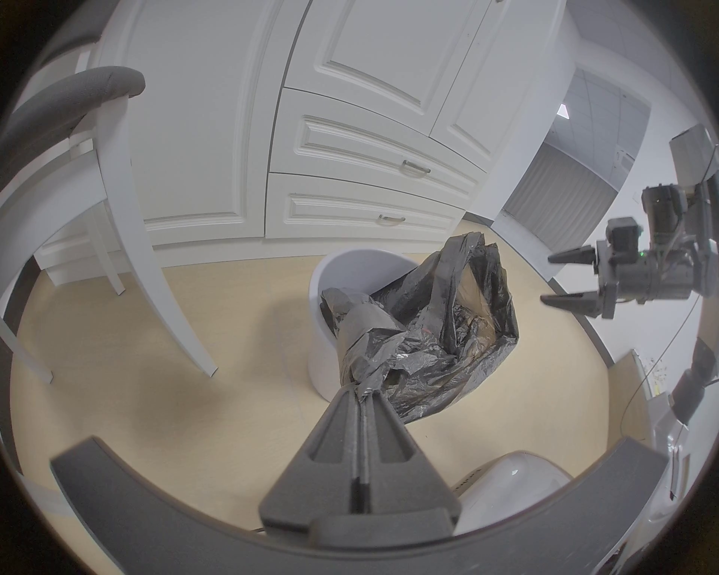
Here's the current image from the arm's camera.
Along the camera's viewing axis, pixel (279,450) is 25.7 centimetres out.
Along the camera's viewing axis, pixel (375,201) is 55.6 centimetres out.
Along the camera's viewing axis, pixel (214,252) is 45.4 centimetres out.
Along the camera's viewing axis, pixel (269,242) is 51.7 centimetres out.
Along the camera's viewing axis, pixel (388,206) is 59.1 centimetres out.
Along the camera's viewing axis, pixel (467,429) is 37.1 centimetres out.
